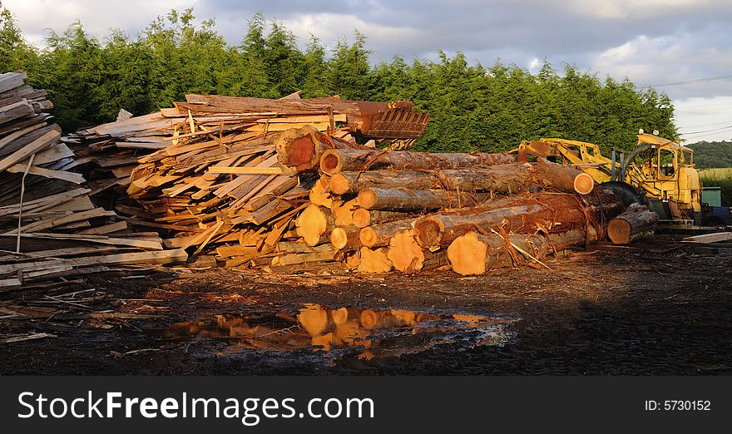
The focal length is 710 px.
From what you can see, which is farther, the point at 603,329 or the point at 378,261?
the point at 378,261

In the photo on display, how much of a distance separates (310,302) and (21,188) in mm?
4726

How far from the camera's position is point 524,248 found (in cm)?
1200

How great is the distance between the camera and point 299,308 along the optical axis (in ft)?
28.7

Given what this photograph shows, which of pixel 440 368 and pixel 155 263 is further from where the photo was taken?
pixel 155 263

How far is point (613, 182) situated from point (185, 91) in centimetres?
1084

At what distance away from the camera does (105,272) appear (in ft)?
33.3

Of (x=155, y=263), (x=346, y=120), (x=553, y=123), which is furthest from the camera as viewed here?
(x=553, y=123)

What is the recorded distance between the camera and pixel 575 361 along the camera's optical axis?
19.6ft

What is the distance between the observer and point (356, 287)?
1030cm

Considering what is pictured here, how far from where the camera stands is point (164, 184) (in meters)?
12.7

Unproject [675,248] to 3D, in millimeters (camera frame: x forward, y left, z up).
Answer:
(14438, -6314, -636)

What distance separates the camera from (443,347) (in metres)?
6.59

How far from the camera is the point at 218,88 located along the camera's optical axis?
18.4 meters

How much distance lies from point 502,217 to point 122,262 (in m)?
6.05

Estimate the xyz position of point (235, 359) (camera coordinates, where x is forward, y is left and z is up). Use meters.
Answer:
(6.18, 1.13, -1.24)

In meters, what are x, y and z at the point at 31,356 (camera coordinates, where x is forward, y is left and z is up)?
(6.26, 2.96, -1.23)

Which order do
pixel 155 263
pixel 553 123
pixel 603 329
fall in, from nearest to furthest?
pixel 603 329, pixel 155 263, pixel 553 123

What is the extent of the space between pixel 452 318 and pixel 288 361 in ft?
8.29

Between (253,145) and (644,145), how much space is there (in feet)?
38.6

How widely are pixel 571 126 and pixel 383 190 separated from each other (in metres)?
14.9

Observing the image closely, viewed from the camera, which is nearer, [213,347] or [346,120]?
[213,347]

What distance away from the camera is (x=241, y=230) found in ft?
40.6
